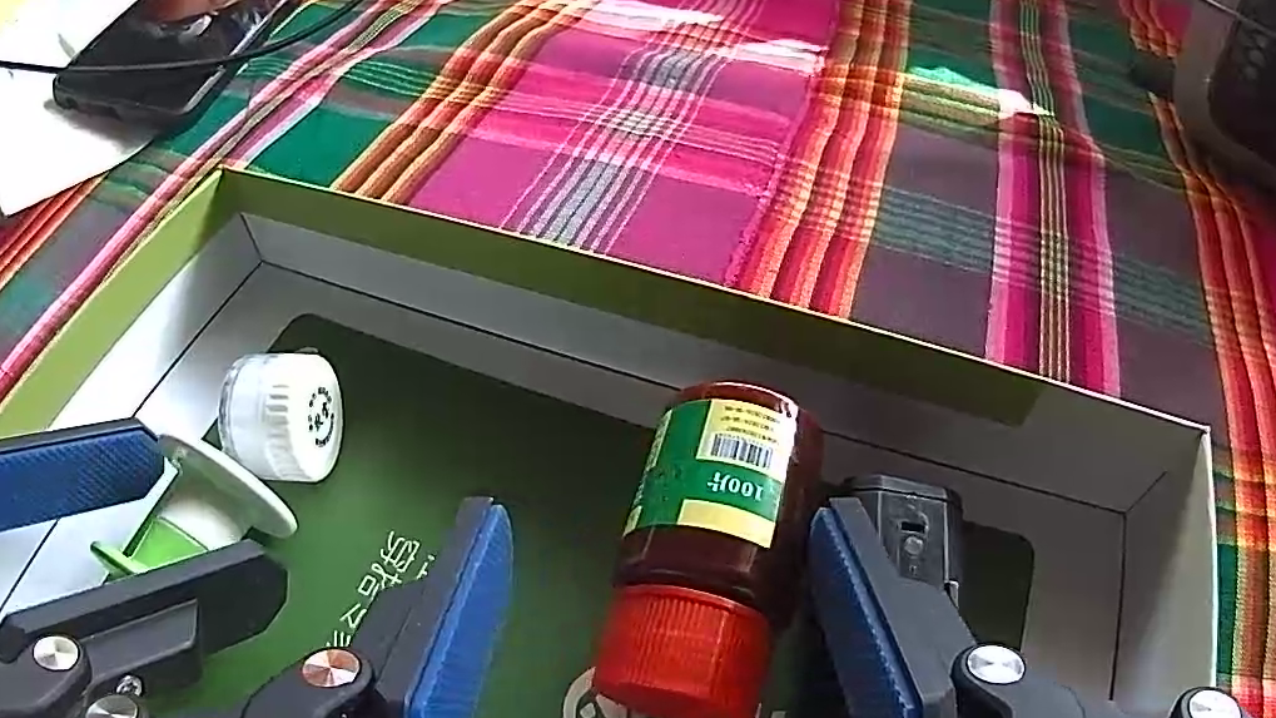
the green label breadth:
23 millimetres
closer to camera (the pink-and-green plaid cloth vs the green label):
the green label
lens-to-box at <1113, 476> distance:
137 millimetres
